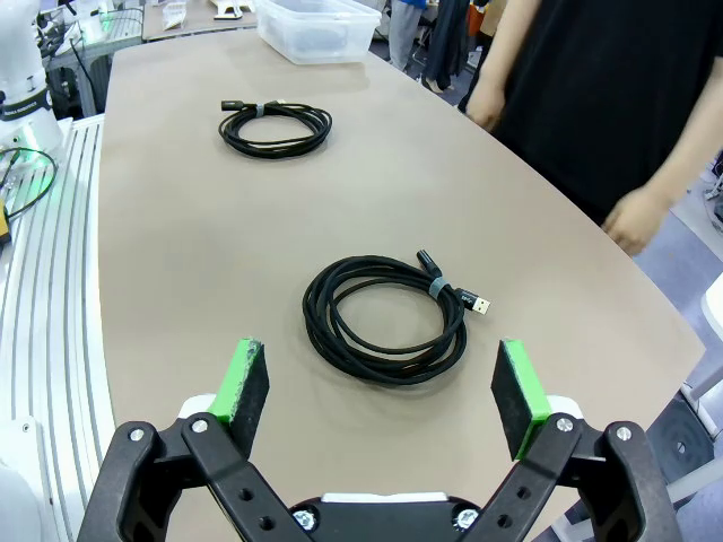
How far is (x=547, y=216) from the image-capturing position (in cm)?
49.6

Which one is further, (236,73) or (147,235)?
(236,73)

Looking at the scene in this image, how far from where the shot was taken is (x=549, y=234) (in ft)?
1.538

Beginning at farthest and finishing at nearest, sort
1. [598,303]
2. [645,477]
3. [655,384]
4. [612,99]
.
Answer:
[612,99] → [598,303] → [655,384] → [645,477]

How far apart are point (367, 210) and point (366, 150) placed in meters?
0.134

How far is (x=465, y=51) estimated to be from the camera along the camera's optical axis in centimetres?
321.7

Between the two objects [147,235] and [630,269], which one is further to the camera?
[630,269]

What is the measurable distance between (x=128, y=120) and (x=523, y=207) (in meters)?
0.611

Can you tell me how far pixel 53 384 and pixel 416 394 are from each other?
43.4 cm

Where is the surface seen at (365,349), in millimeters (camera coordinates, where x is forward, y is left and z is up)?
(325, -2, -56)

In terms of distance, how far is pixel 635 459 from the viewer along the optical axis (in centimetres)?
7.4

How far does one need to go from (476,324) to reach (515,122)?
1.755ft

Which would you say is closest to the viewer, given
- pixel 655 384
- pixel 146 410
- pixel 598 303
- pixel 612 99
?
pixel 146 410

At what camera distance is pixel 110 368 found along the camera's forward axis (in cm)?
27.6

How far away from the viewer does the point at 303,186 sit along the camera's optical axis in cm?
46.2

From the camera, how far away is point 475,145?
598 mm

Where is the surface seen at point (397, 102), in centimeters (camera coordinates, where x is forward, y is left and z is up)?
(67.0, -6.1, 31.5)

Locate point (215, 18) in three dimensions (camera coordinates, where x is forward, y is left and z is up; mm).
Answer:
(1355, 607, 1079)

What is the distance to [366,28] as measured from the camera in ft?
2.372

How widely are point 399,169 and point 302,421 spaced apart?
1.155 feet

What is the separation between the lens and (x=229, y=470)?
7.6 cm

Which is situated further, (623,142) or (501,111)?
(501,111)

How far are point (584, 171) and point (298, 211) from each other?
0.513m
